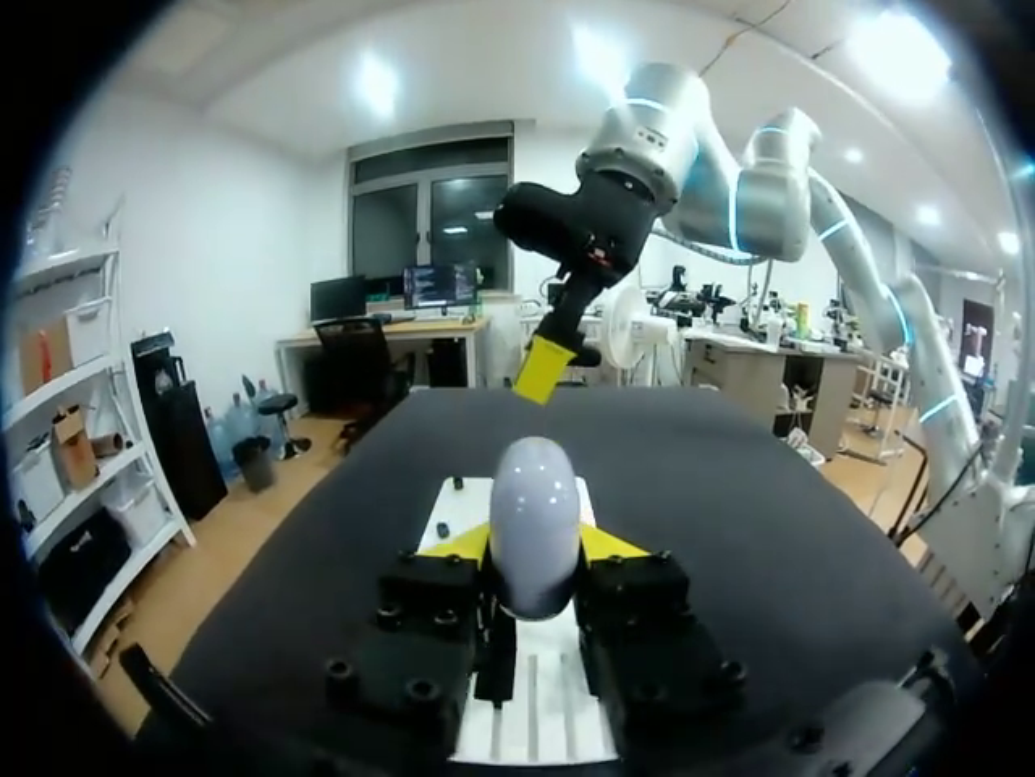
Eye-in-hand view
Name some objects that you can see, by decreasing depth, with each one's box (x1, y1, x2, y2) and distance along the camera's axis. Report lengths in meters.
computer monitor: [403, 264, 477, 309], 2.349 m
computer monitor: [310, 275, 367, 324], 2.300 m
wooden desk: [275, 317, 488, 414], 2.212 m
black office chair: [315, 317, 416, 452], 1.681 m
black stool: [257, 393, 312, 460], 1.670 m
wooden desk: [684, 333, 859, 460], 1.382 m
black trash bin: [233, 437, 275, 494], 1.364 m
white fan: [598, 285, 678, 385], 1.207 m

